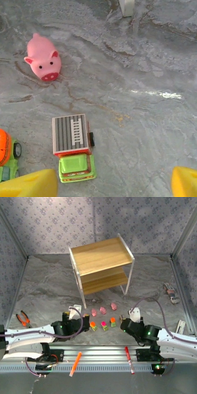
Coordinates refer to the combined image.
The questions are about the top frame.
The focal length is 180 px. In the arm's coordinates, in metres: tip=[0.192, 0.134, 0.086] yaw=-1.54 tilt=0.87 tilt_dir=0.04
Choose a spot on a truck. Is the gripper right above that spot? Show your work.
Truck: at (73, 147)
Where the gripper would land: (115, 182)
Offset right in the image ≈ -0.030 m
Offset up in the image ≈ 0.023 m
Image right, in the arm's axes = (cos(yaw), sin(yaw)) = (cos(-1.54), sin(-1.54)) = (0.031, -1.000)
Image up, in the arm's axes = (-sin(yaw), cos(yaw)) = (1.000, 0.031)
Move = offset right × image right + offset up × image up = -0.030 × (0.031, -1.000) + 0.023 × (1.000, 0.031) = (0.022, 0.031) m
Goal = tip + move = (0.192, 0.134) + (0.022, 0.031) = (0.214, 0.165) m
Distance to move = √(0.022² + 0.031²) = 0.038 m
Lined up (within 0.02 m)? 0.038 ≥ 0.02, so no
